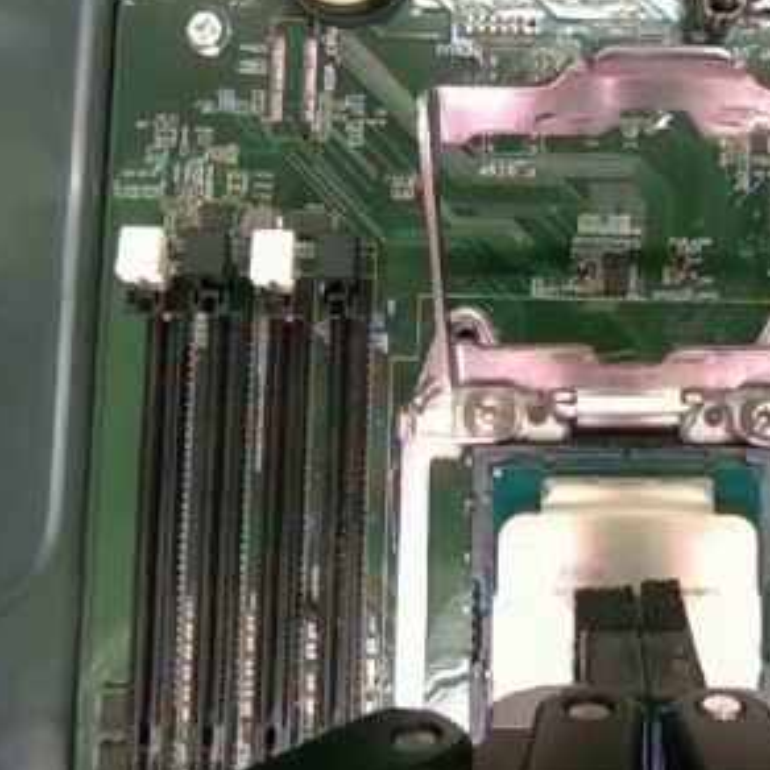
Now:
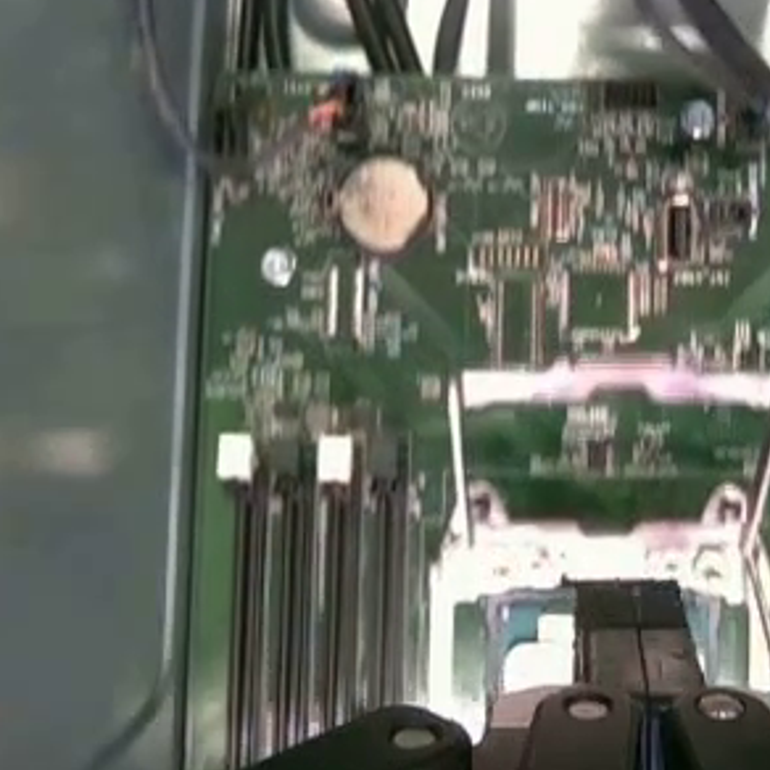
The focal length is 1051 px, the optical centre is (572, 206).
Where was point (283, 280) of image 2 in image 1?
[214, 49]
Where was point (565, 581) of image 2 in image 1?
[575, 430]
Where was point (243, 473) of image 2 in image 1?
[153, 276]
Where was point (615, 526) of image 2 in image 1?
[641, 354]
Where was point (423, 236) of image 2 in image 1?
out of view
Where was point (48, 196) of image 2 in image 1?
out of view
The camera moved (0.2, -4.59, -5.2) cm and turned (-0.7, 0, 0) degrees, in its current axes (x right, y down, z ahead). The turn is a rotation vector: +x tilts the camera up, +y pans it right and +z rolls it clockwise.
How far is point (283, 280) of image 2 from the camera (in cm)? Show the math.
Match in image 1: (214, 49)
Lens distortion: small
Without the rotation = (214, 49) rotated by (0.7, 0, 0) degrees = (213, 36)
Shift in y = 36 - 280 = -244 px
Pixels from centre = 36 - 206 = -170 px
Depth = (focal length × move down - pixels from centre × move ahead) / shift = (1051 × (-4.59) - (-170) × (-5.2)) / (-244) = (-4824.09 - 884) / (-244) = -5708.09 / (-244) = 23.4 cm
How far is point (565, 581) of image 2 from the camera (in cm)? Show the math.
Match in image 1: (575, 430)
Lens distortion: small
Without the rotation = (575, 430) rotated by (0.7, 0, 0) degrees = (575, 417)
Shift in y = 417 - 581 = -164 px
Pixels from centre = 417 - 206 = 211 px
Depth = (focal length × move down - pixels from centre × move ahead) / shift = (1051 × (-4.59) - 211 × (-5.2)) / (-164) = (-4824.09 - (-1097.2)) / (-164) = -3726.89 / (-164) = 22.7 cm
